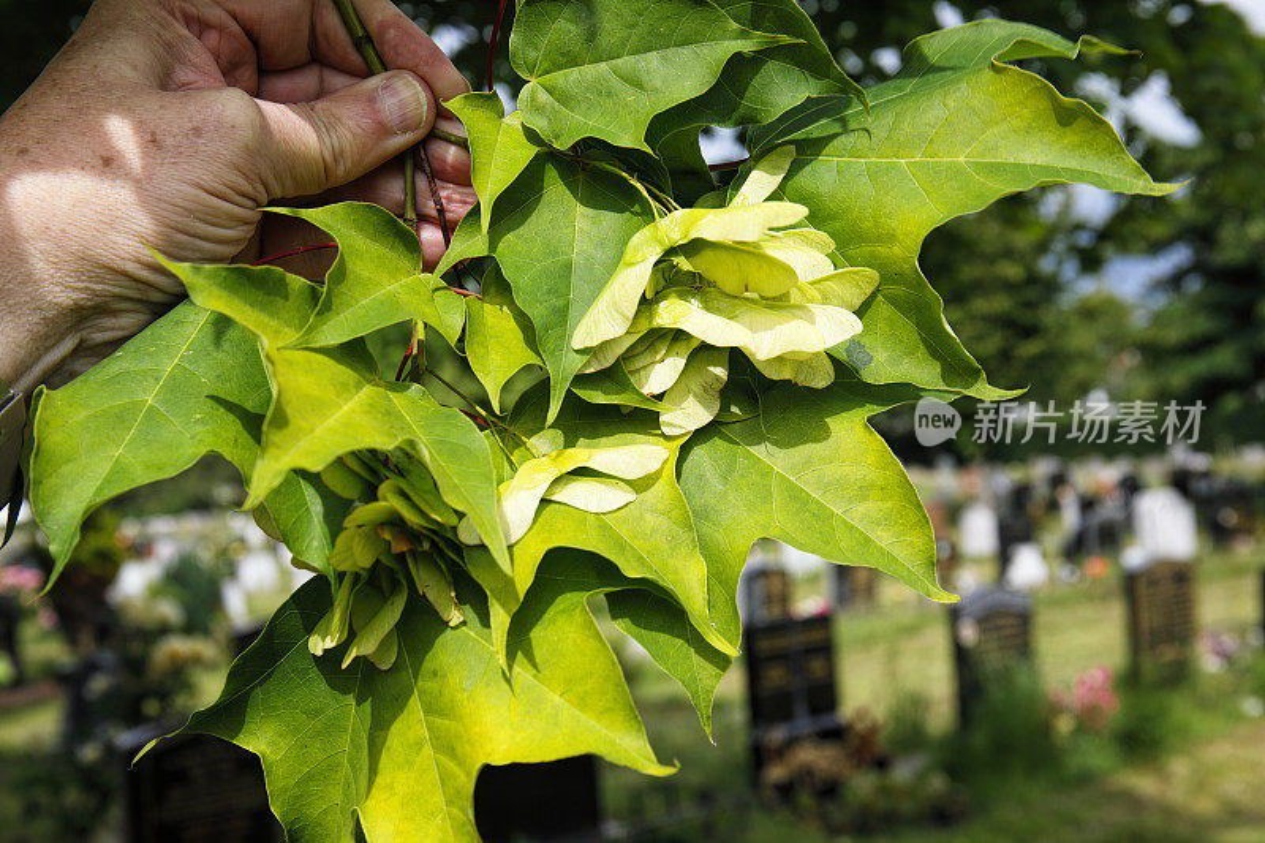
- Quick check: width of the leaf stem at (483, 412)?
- approx. 0.2 cm
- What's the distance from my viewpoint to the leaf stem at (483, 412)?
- approx. 38.5 cm
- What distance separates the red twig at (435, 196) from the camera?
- approx. 41.6 cm
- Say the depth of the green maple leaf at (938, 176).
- approx. 39.7 cm
